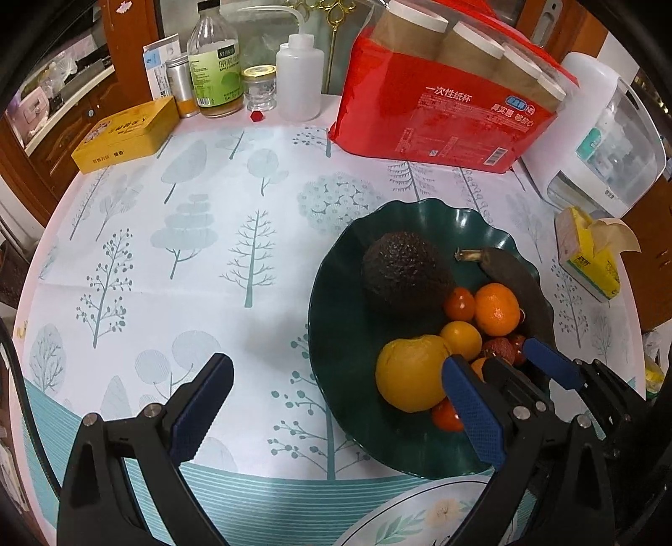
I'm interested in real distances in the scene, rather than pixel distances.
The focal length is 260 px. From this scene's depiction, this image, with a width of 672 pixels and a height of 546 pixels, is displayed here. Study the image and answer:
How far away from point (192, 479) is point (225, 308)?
144 millimetres

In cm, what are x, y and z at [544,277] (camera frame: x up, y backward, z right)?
(0.9, -24.4, 26.2)

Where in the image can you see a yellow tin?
(126,135)

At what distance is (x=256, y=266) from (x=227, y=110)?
0.272 metres

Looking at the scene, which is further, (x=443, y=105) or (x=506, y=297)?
(x=443, y=105)

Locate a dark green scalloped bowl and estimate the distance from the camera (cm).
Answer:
(345, 336), 18.0 cm

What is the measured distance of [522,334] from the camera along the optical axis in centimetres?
18.4

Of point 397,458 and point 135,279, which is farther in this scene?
point 135,279

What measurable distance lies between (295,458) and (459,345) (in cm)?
14.2

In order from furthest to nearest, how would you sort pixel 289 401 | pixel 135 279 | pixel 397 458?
1. pixel 135 279
2. pixel 289 401
3. pixel 397 458

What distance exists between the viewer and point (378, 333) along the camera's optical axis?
190 millimetres

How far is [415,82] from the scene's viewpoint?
0.562 ft

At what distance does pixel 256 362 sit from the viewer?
0.584 ft

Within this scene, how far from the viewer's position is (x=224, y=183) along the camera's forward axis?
243 mm

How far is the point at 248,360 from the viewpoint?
0.584ft

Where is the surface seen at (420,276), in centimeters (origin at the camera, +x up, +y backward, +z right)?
(0.5, -15.5, 5.3)

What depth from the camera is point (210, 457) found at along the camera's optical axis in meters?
0.143

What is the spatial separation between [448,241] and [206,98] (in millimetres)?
366

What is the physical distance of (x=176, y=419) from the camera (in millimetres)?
63
